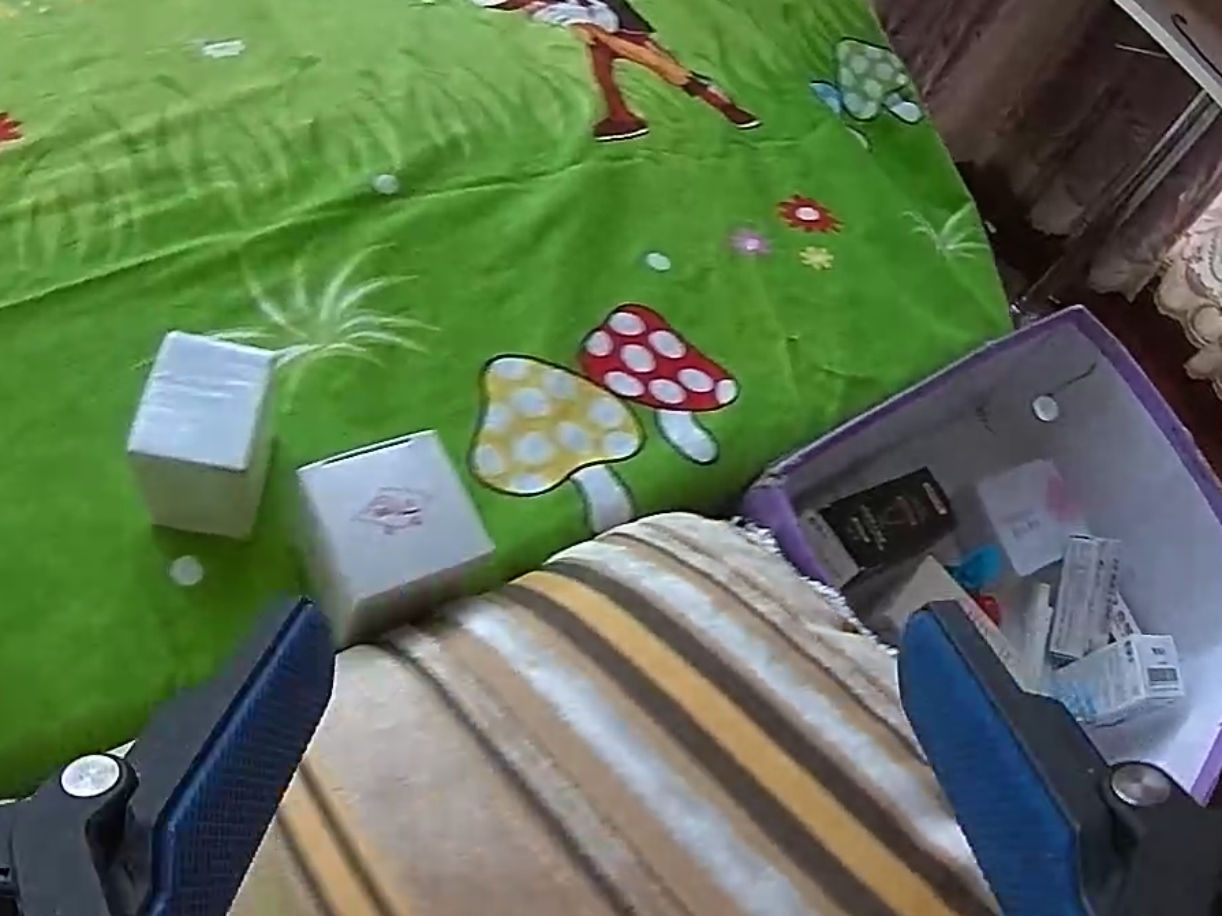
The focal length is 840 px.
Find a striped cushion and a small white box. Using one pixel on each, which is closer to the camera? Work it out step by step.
Striped cushion: at (615, 901), depth ~ 13.5 cm
Small white box: at (395, 538), depth ~ 20.8 cm
Depths: 13.5 < 20.8
Answer: striped cushion
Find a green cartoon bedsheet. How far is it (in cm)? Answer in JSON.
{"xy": [410, 82], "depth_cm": 38.3}
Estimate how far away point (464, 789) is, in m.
0.15
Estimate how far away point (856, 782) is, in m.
0.17
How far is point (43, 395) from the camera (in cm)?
23.2
